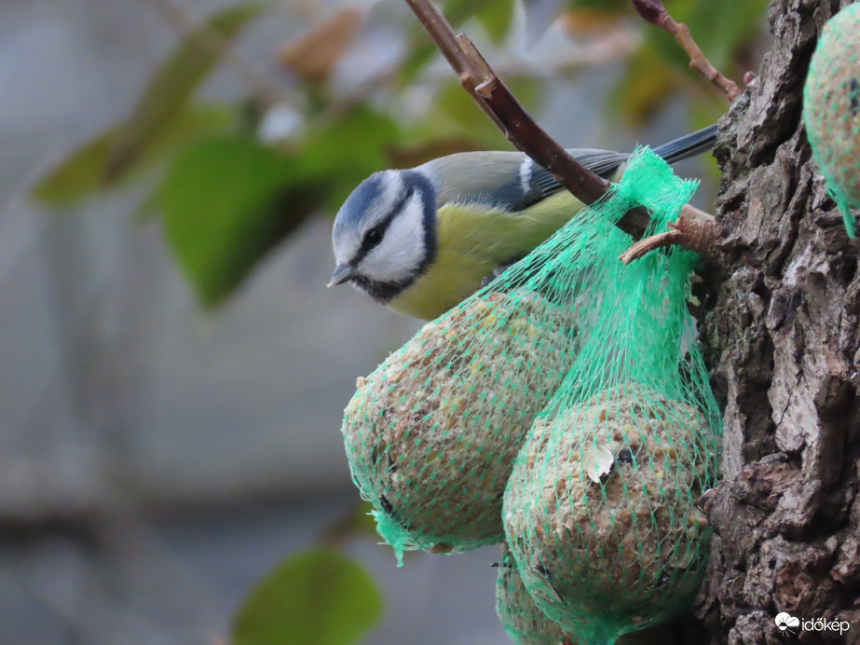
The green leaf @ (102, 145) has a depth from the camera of 431 mm.
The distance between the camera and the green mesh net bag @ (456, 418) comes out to 308 mm.
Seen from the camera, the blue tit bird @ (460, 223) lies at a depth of 402 mm.
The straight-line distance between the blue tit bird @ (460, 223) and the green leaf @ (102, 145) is 123 mm.
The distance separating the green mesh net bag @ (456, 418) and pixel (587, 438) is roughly 33 mm.
